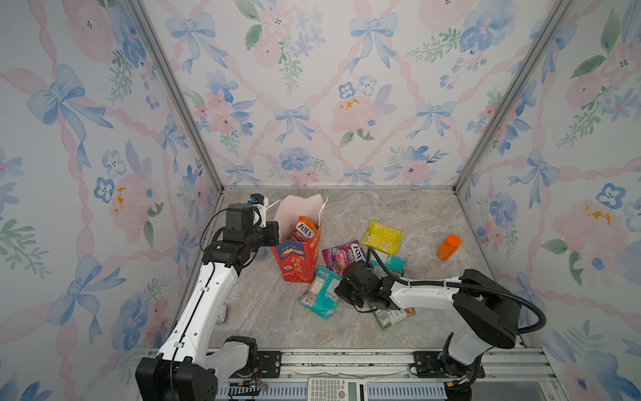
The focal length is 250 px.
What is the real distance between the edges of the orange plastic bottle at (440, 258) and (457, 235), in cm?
11.0
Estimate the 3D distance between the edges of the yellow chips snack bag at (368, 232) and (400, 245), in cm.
13.9
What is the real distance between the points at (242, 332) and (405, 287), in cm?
55.1
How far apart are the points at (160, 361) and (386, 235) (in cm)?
82.6
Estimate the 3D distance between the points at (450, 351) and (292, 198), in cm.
61.5
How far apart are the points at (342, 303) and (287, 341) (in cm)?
21.6
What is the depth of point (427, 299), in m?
0.549
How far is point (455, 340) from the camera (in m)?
0.627
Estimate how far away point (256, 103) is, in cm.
94.8
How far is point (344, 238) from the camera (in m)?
1.047
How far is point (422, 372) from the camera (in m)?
0.738
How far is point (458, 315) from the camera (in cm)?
85.3
